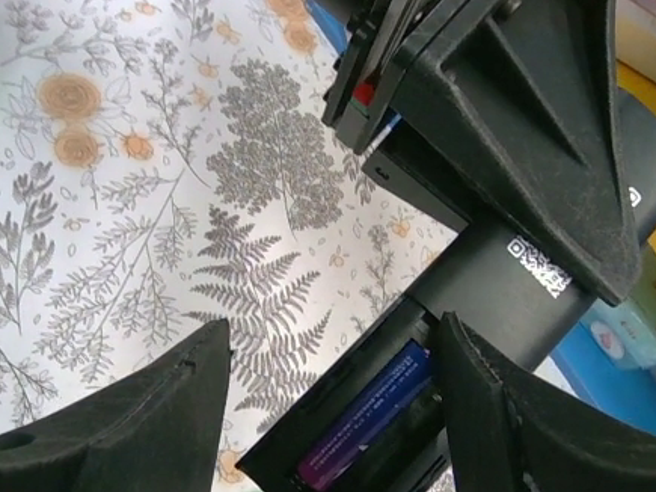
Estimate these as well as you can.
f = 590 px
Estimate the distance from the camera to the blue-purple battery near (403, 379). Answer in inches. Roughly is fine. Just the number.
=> 6
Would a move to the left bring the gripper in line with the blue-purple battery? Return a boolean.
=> False
